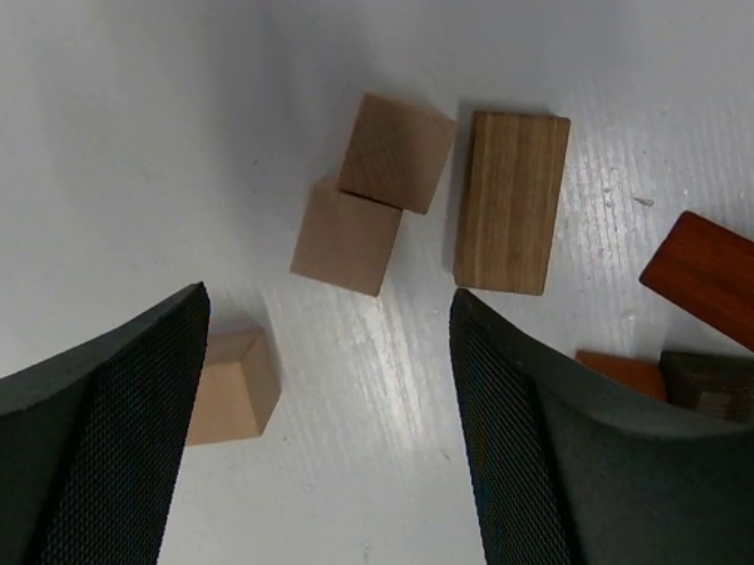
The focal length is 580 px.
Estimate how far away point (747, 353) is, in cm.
20.5
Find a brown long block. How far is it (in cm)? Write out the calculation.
Pixel: (518, 152)
Edge pixels: (499, 291), (522, 115)
Size in pixels = √((522 − 499)² + (291 − 115)²) = 177 px
True size ≈ 5.9 cm
Distance = focal length × true size ÷ size in pixels = 580 × 5.9 ÷ 177 = 19.3 cm
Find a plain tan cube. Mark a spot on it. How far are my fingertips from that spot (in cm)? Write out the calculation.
Where the fingertips would meet: pixel (325, 300), depth ≈ 14.9 cm
Plain tan cube: pixel (399, 146), depth ≈ 17.6 cm
Ahead = object depth − fingertip depth = 17.6 − 14.9 = 2.7 cm
Right of the fingertips ≈ 2.1 cm
Down from the fingertips ≈ -4.3 cm
Straight-line distance = √(ahead² + right² + down²) = √(2.7² + 2.1² + (-4.3)²) = 5.5 cm
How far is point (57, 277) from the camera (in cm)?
23.1
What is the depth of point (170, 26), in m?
0.204
